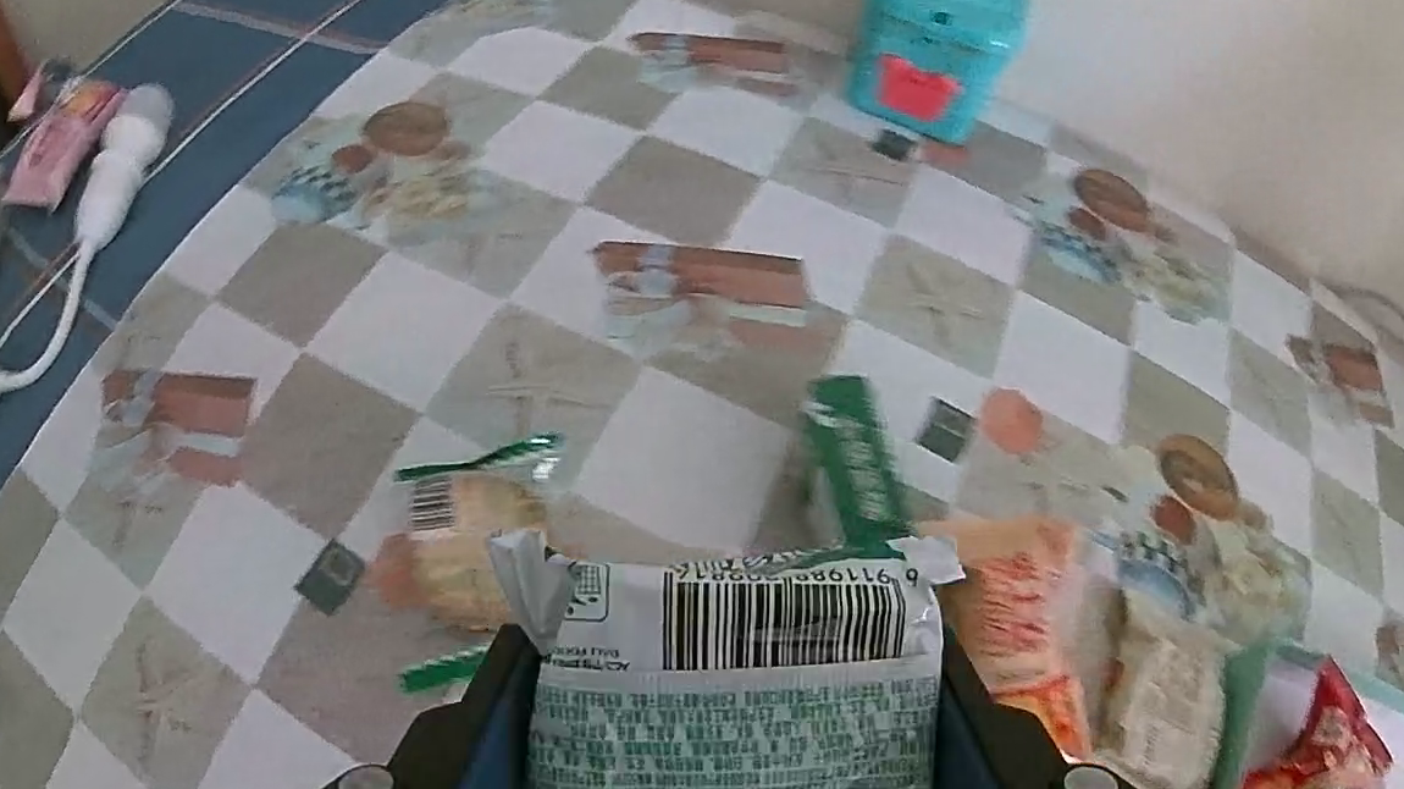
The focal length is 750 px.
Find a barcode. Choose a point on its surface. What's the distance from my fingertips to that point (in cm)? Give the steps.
Where the fingertips would meet: at (718, 645), depth ~ 13.1 cm
Barcode: at (739, 621), depth ~ 9.8 cm
Ahead = object depth - fingertip depth = 9.8 - 13.1 = -3.3 cm
Right of the fingertips ~ 0.3 cm
Down from the fingertips ~ -1.2 cm
Total distance = sqrt(ahead**2 + right**2 + down**2) = sqrt((-3.3)**2 + 0.3**2 + (-1.2)**2) = 3.5 cm
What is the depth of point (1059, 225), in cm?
36.1
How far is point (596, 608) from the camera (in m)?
0.099
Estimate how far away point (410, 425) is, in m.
0.271
